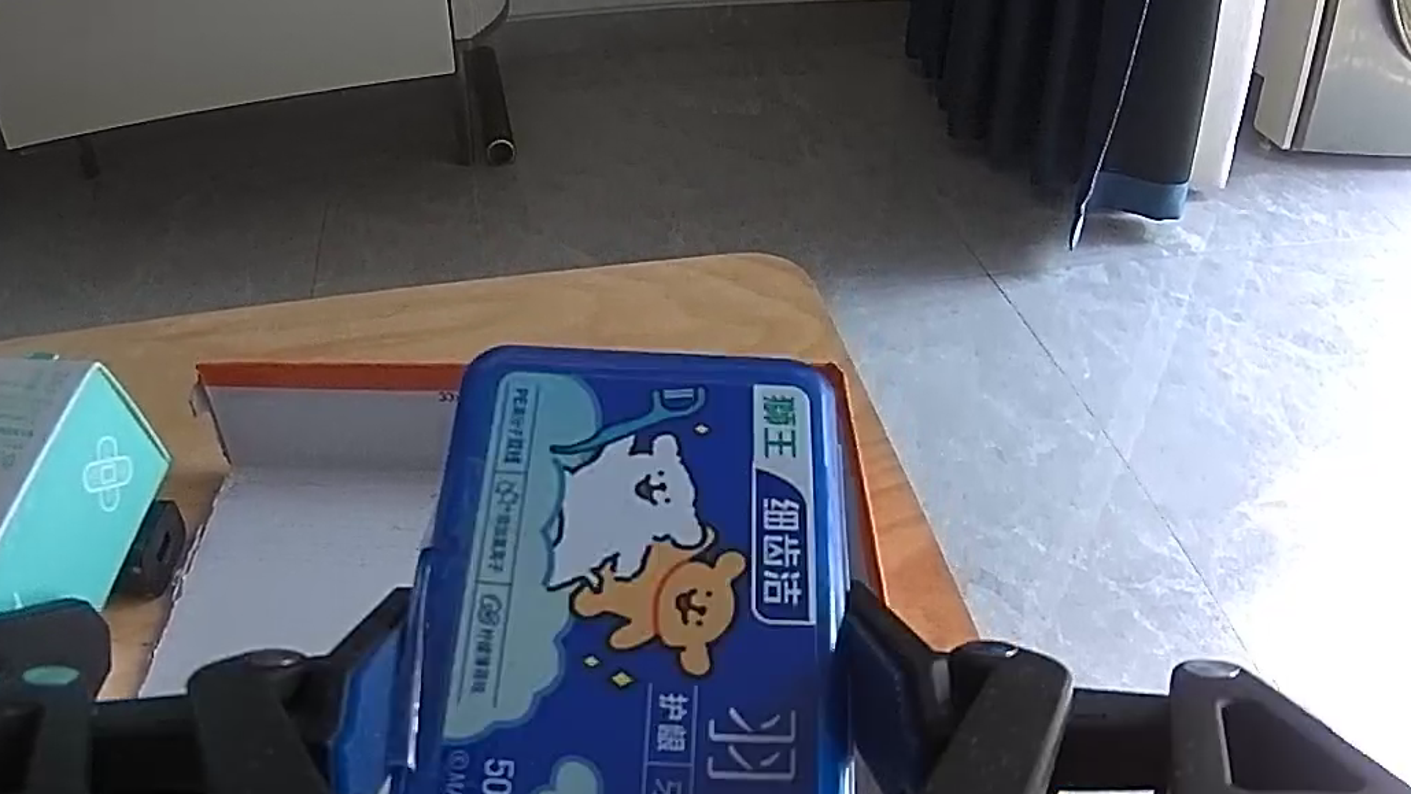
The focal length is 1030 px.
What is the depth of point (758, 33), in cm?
157.6
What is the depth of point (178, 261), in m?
1.20
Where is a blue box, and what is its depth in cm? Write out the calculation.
Pixel: (634, 575)
Edges: (415, 627), (836, 631)
Size in the image = sqrt((836 - 415)**2 + (631 - 627)**2) = 421 px
True size ~ 4.9 cm
Depth = focal length * true size / size in the image = 1030 * 4.9 / 421 = 12.0 cm
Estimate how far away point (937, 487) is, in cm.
84.7
